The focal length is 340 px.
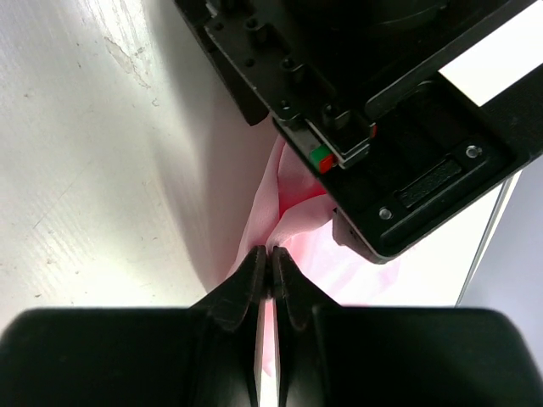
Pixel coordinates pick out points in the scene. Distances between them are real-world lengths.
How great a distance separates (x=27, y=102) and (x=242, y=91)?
100 millimetres

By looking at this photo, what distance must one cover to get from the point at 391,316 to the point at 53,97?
172mm

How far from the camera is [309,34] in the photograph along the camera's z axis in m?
0.097

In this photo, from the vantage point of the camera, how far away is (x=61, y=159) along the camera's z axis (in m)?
0.166

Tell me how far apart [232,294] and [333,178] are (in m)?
0.046

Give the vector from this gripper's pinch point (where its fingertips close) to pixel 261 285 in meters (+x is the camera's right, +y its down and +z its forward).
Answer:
(-0.002, 0.003, -0.052)

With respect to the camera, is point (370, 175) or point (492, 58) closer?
point (370, 175)

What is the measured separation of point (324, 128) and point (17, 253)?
0.180 metres

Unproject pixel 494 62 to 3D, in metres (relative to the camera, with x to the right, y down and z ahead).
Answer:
(0.203, -0.126, 0.296)

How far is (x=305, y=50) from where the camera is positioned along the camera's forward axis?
0.096 meters

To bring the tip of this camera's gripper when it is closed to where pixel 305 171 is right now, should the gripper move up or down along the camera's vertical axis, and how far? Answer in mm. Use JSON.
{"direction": "up", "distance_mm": 35}

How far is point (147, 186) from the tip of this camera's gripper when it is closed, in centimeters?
9.1

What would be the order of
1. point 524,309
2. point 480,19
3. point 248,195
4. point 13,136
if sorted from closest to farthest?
point 480,19, point 13,136, point 248,195, point 524,309

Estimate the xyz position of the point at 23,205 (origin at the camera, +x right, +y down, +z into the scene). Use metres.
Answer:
(-0.125, 0.002, 0.168)

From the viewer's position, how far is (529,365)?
0.098ft

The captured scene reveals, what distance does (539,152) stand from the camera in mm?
94

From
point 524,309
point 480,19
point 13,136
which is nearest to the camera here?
point 480,19

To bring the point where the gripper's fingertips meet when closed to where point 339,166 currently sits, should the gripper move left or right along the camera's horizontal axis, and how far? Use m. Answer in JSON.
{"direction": "right", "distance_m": 0.022}

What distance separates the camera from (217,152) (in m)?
0.207

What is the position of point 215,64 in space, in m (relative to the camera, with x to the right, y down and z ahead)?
(-0.026, -0.066, 0.160)

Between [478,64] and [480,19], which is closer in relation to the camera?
[480,19]

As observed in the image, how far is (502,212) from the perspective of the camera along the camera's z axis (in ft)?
1.655

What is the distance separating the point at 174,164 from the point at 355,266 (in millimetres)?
188

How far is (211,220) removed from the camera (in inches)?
9.15

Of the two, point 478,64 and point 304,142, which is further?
point 478,64

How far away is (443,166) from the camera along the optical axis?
0.096 meters

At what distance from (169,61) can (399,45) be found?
0.119 metres
